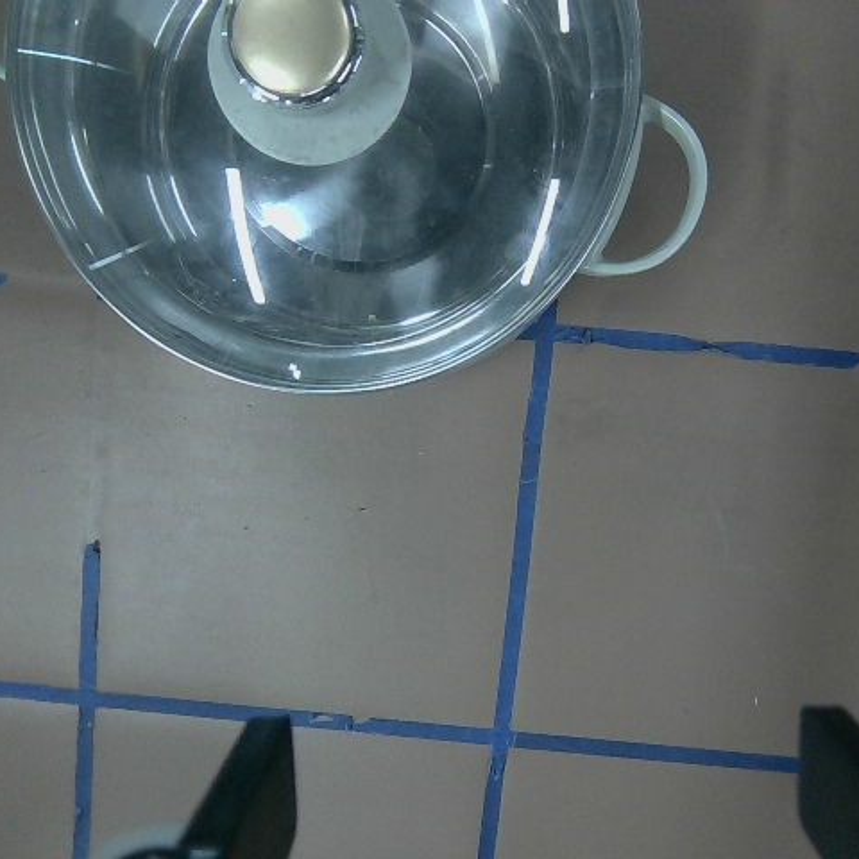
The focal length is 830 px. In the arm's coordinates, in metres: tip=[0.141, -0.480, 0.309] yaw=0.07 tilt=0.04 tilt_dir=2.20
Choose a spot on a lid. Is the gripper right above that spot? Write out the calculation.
Lid: at (326, 195)
Going straight down, the gripper lands at: (514, 498)
Offset right in the image ≈ -0.093 m
Offset up in the image ≈ 0.162 m
Image right, in the arm's axes = (cos(yaw), sin(yaw)) = (cos(0.07), sin(0.07)) = (0.998, 0.070)
Image up, in the arm's axes = (-sin(yaw), cos(yaw)) = (-0.070, 0.998)
Move = offset right × image right + offset up × image up = -0.093 × (0.998, 0.070) + 0.162 × (-0.070, 0.998) = (-0.104, 0.155) m
Target = tip + move = (0.141, -0.480) + (-0.104, 0.155) = (0.037, -0.325) m
Length of the move = √((-0.104)² + 0.155²) = 0.187 m
Lined up (within 0.02 m)? 0.187 ≥ 0.02, so no
